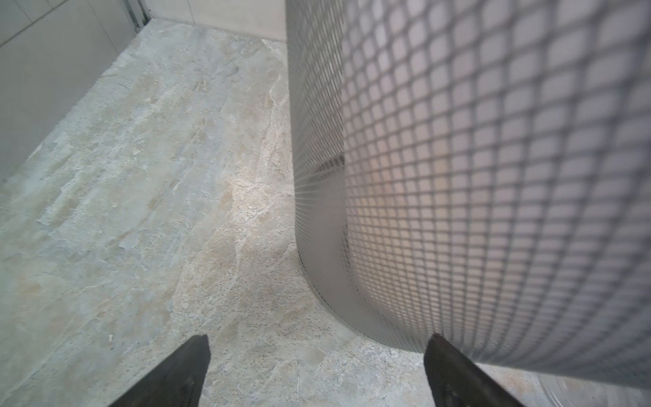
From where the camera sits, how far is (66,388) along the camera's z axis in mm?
167

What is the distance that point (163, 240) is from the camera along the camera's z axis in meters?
0.22

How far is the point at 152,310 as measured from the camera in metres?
0.20

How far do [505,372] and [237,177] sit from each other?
0.32 metres

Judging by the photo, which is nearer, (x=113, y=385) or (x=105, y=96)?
(x=113, y=385)

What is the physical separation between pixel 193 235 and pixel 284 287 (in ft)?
0.34

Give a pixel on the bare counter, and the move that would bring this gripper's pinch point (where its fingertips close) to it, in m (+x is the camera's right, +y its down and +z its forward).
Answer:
(141,211), offset (-0.181, -0.053, 0.140)

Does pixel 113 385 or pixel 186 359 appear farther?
pixel 113 385

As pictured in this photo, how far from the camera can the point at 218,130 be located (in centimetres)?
29.7

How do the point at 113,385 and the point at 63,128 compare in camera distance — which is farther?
the point at 63,128

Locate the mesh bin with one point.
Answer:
[494,177]

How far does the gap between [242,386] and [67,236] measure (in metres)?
0.21

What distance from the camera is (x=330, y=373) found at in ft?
0.62

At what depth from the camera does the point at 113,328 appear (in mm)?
187

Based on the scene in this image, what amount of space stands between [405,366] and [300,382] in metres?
0.09

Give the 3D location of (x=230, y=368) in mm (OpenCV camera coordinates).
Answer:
(-69, 116, 183)

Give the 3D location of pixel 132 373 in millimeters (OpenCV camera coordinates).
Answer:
(-141, 116, 175)

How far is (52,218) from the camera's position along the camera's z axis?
0.22 meters

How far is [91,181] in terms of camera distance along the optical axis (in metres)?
0.25
